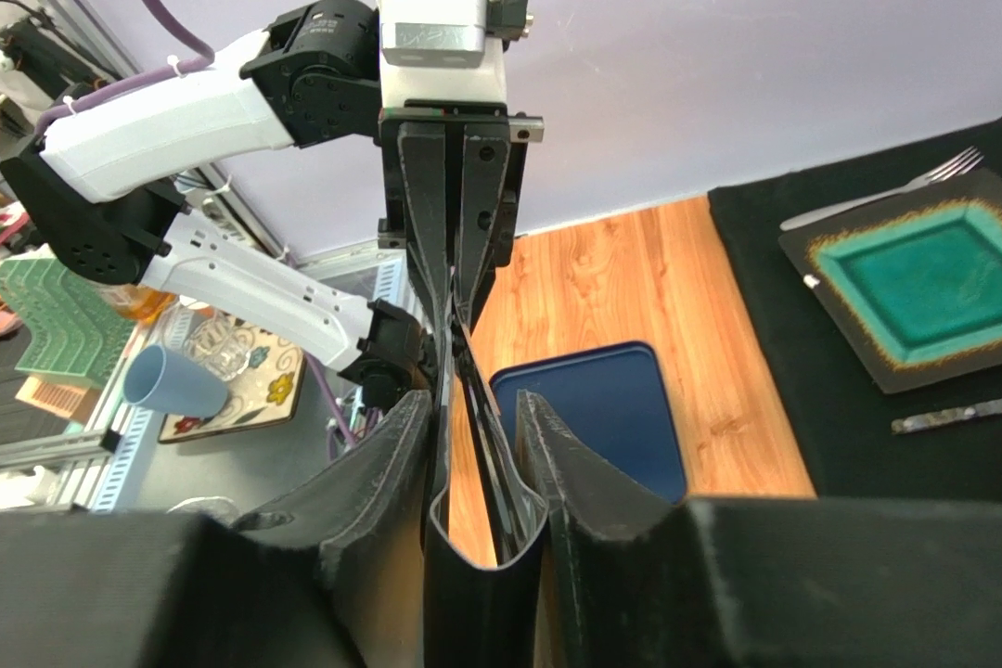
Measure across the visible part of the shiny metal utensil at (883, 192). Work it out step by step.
True span ~ 21.1 cm
Edge pixels: (785, 231), (980, 155)
Span in the image = sqrt((980 - 785)**2 + (231 - 155)**2) = 209 px
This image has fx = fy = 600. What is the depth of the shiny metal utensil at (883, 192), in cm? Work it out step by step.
Depth = focal length * true span / span in the image = 600 * 21.1 / 209 = 60.6 cm
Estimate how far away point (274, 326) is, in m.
0.550
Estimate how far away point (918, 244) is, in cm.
58.6
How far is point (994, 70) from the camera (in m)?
0.668
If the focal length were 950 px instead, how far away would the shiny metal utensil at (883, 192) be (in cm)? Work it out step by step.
Depth = focal length * true span / span in the image = 950 * 21.1 / 209 = 95.9 cm
